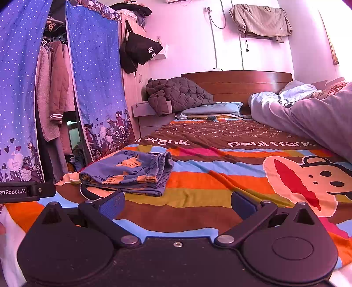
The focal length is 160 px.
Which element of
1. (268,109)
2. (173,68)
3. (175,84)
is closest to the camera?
(268,109)

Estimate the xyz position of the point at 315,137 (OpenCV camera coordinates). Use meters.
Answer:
(0.619, -0.066, 0.546)

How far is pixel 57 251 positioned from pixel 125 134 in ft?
4.46

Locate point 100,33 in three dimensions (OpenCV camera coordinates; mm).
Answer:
(-645, -993, 1006)

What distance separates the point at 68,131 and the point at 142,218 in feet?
3.46

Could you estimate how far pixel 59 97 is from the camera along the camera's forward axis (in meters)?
0.70

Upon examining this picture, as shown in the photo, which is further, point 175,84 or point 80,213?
point 175,84

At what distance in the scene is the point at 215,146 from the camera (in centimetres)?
67.7

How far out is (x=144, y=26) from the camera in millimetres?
1906

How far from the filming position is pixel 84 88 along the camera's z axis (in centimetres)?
91.5

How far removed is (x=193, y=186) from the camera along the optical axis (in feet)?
1.19

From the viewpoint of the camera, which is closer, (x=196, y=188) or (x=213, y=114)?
(x=196, y=188)

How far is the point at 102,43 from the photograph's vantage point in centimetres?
105.0

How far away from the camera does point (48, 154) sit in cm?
68.9

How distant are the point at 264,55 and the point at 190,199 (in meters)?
2.24

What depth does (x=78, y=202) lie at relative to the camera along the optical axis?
272 millimetres

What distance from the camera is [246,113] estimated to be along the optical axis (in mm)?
1739

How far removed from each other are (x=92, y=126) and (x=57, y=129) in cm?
26.7

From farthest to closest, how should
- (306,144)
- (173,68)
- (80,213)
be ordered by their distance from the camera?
(173,68) > (306,144) > (80,213)

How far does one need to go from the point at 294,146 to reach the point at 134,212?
659 mm

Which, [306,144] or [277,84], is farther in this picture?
[277,84]

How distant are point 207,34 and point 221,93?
88.4cm

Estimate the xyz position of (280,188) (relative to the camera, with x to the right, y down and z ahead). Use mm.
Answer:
(229, 79, 309)
